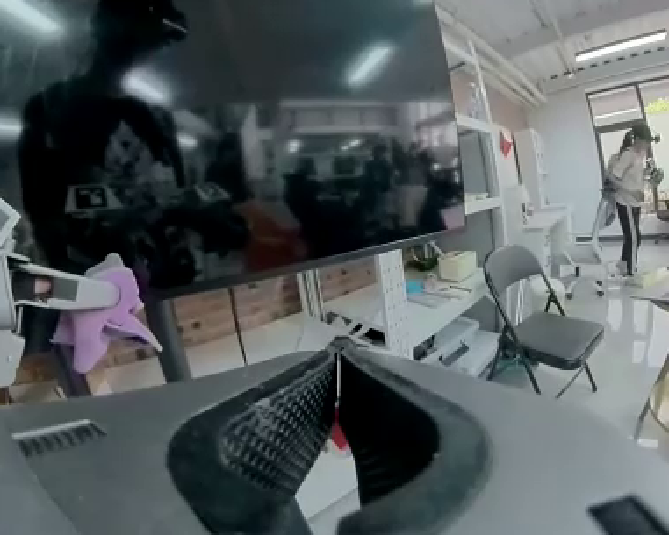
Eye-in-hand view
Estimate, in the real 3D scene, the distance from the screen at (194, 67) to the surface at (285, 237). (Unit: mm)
249 millimeters
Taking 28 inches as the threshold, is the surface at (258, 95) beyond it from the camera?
no
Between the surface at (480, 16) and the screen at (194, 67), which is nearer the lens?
The screen at (194, 67), I think.
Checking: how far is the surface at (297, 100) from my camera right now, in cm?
Somewhere near 30.4 centimeters.
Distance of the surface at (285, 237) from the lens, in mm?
I'd say 342 millimeters.
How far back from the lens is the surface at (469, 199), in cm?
It's 127.1 centimeters away.
